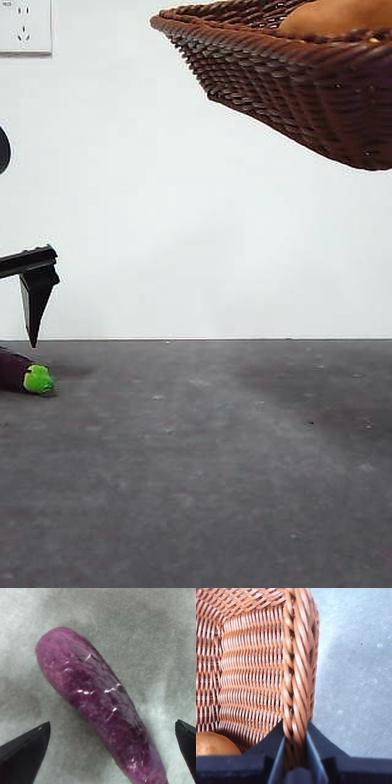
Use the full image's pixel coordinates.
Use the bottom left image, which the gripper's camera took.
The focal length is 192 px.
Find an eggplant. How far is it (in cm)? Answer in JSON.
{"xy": [98, 705], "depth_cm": 12.1}
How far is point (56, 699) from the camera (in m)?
0.15
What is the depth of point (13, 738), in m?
0.14
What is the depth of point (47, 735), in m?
0.13
